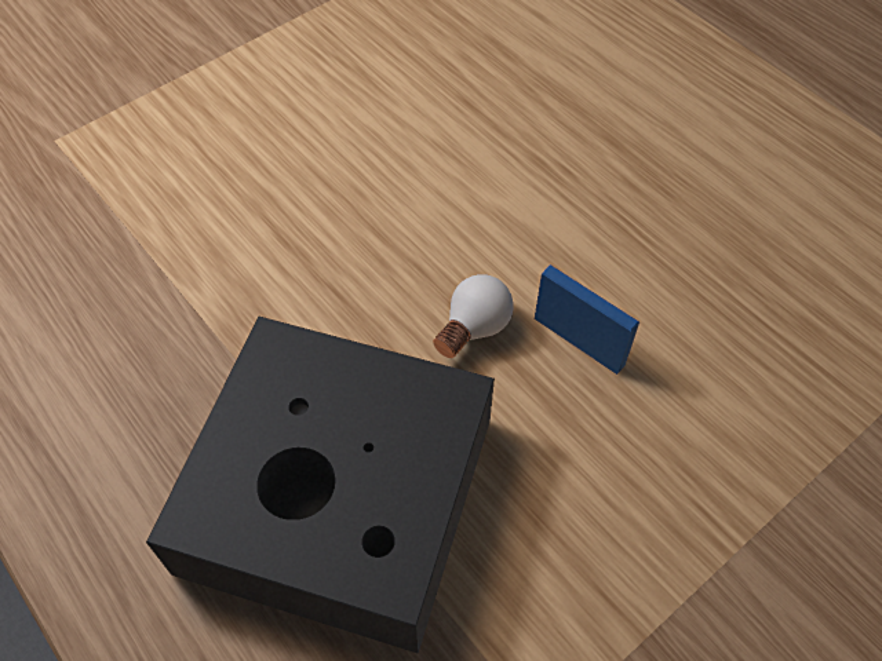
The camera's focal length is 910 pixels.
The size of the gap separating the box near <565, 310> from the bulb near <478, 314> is 0.5 inches.
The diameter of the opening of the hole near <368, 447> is 0.2 inches.
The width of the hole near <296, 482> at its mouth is 1.3 inches.
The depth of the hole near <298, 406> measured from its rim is 0.2 inches.
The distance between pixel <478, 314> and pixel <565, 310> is 1.7 inches.
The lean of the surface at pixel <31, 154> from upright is 90°.
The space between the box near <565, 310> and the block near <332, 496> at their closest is 2.4 inches.
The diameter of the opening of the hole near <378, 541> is 0.5 inches.
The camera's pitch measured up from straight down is 33°.
